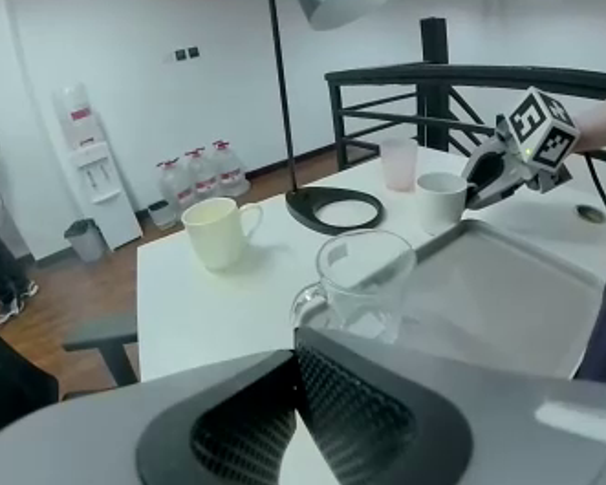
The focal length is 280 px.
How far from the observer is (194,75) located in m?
1.99

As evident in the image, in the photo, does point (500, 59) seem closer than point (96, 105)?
No

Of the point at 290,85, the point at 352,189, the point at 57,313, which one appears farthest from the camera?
the point at 290,85

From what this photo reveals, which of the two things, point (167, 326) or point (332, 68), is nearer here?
point (167, 326)

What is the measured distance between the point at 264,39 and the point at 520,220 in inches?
103.03

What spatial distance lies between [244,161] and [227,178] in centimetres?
26.1

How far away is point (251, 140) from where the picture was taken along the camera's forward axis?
250.1 cm

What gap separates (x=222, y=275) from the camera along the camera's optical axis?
1.366ft

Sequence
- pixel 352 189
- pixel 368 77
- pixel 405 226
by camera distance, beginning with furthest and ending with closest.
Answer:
pixel 368 77 → pixel 352 189 → pixel 405 226

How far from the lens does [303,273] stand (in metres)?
0.40

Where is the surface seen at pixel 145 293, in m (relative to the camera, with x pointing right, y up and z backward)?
(-0.246, -0.087, -0.399)

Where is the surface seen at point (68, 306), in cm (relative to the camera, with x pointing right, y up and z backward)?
(-153.5, -48.2, -148.7)

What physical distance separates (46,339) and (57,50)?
6.879 ft

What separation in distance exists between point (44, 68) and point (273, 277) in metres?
2.52

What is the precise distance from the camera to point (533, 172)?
307 mm

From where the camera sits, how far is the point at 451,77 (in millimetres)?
842

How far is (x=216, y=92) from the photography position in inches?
84.45

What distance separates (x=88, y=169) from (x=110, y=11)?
1.30 m

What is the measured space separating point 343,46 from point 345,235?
3016 millimetres

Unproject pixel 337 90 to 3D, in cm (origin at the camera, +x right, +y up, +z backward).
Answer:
(21.3, 87.2, -143.8)

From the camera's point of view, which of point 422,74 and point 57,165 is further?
point 57,165

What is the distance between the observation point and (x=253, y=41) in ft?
6.83

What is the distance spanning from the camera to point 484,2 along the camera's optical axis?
291.7cm
